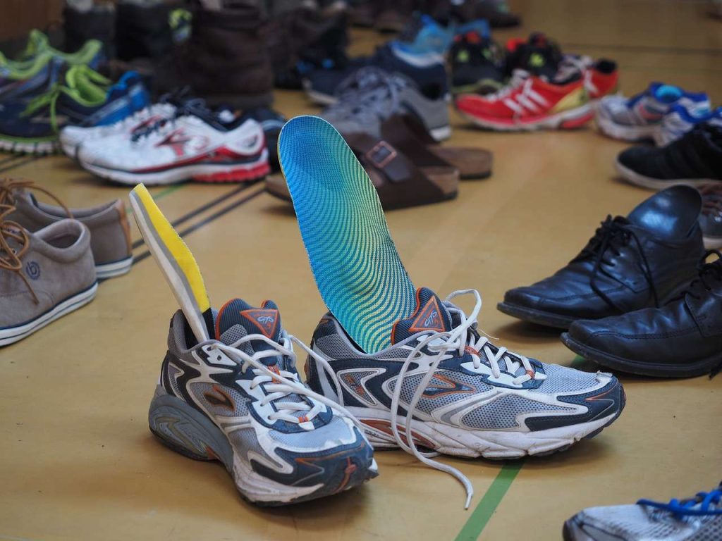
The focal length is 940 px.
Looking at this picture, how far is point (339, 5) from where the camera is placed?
5.07 meters

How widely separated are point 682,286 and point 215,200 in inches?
50.8

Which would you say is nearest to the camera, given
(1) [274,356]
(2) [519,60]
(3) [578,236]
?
(1) [274,356]

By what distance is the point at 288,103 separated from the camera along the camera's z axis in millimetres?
3596

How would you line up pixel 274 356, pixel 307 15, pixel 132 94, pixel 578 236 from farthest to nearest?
pixel 307 15 > pixel 132 94 > pixel 578 236 > pixel 274 356

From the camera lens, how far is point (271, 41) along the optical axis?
13.2 feet

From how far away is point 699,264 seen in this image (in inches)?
62.8

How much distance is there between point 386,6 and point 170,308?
162 inches

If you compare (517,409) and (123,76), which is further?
(123,76)

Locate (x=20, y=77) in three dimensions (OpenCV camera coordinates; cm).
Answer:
(-113, -64, 311)

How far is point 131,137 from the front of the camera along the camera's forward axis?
101 inches

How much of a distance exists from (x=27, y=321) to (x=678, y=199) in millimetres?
1150

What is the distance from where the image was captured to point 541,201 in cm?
243

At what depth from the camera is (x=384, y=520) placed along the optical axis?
1.11 meters

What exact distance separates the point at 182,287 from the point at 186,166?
4.71ft

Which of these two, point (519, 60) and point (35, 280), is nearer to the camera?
point (35, 280)

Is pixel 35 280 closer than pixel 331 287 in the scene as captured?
No

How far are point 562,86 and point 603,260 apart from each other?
5.37 ft

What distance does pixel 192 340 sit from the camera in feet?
4.01

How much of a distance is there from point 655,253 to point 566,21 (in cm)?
430

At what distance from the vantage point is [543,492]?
1.16 metres

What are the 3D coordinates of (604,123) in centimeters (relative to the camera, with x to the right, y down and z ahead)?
(78, -47, 304)

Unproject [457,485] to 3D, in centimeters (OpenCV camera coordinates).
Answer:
(12, 27, 118)
